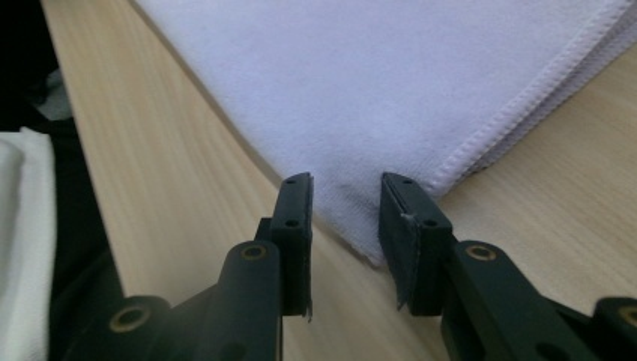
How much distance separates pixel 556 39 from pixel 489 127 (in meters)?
0.058

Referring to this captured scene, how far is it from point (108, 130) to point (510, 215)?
22.6 cm

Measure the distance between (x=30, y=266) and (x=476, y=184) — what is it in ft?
0.873

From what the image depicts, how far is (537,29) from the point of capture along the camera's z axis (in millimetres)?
143

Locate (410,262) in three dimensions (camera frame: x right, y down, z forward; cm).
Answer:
(2.1, 1.9, 7.5)

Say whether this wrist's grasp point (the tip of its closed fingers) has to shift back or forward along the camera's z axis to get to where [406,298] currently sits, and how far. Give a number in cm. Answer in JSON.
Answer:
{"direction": "back", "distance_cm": 3.5}

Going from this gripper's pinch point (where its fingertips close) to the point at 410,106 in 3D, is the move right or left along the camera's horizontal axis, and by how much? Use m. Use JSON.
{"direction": "right", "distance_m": 0.033}

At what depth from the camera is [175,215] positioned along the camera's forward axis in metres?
0.163

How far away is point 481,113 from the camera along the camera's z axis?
13.3cm

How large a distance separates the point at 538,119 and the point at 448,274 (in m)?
0.101

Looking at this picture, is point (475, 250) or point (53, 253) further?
point (53, 253)

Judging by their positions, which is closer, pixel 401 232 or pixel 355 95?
pixel 401 232

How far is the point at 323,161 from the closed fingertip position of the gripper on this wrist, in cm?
3.3

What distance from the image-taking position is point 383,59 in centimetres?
16.5

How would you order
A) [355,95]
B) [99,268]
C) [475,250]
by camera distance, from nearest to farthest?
[475,250], [355,95], [99,268]

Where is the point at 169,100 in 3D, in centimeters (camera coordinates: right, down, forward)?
(-9.3, -5.0, 20.2)

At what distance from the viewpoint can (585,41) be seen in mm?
133

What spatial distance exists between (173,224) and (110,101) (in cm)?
11.6

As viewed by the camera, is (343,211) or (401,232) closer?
(401,232)

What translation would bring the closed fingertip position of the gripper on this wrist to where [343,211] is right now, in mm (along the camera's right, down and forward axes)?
(1, 5, 9)

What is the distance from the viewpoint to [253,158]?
0.543ft

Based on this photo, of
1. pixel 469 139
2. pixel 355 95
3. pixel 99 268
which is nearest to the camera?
pixel 469 139

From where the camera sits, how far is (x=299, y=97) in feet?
0.552

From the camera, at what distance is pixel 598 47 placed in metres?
0.135

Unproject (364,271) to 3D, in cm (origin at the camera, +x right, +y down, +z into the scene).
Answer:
(1.8, 3.6, 12.7)

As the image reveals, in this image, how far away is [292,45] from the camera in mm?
187

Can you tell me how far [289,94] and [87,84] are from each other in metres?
0.164
